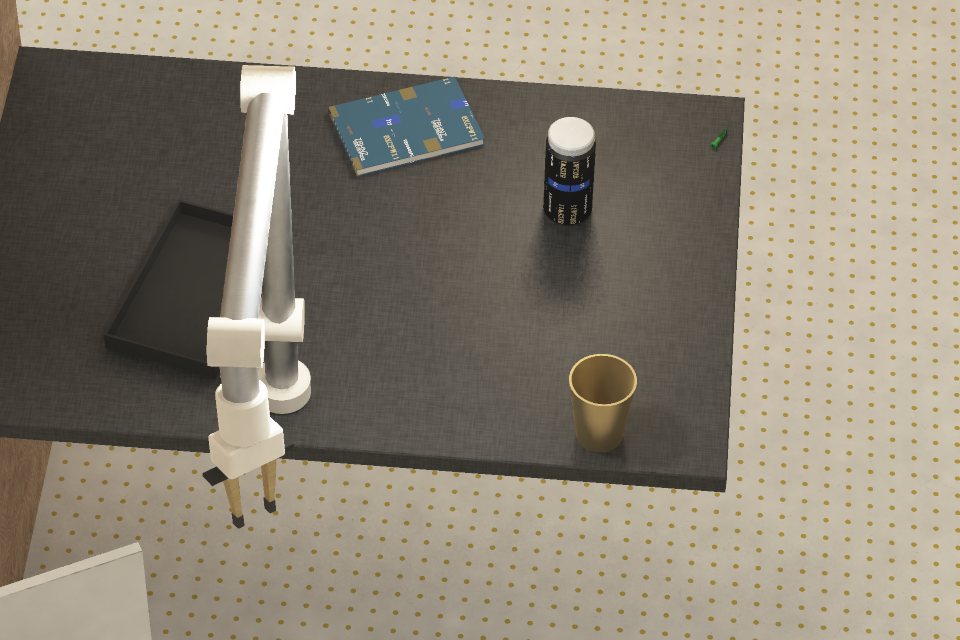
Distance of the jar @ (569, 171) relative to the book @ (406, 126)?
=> 0.29 m
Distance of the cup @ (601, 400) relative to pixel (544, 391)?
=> 0.09 m
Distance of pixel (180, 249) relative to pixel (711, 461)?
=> 0.77 m
